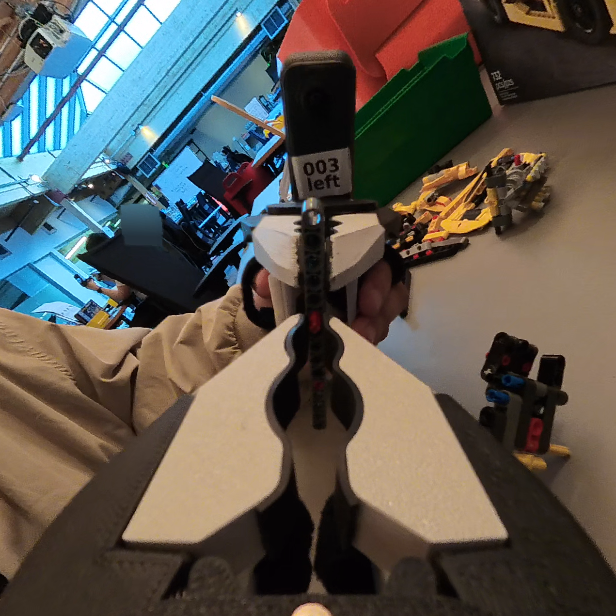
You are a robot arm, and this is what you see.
1. camera to the green bin near [418, 117] distance pls
In inches, please.
21.8 inches
2. camera to the grey table near [608, 298] distance pls
In inches, please.
8.9 inches
3. camera to the beam near [316, 378] distance pls
In inches, please.
5.8 inches
4. camera to pixel [508, 55] distance pls
In inches, please.
19.5 inches
5. camera to the small upright assembly near [523, 403] distance pls
In inches, please.
6.2 inches
6. camera to pixel [200, 249] distance pls
In inches, please.
153.1 inches
7. Estimate how far from the lens pixel [438, 90] is. In inches, please.
21.4 inches
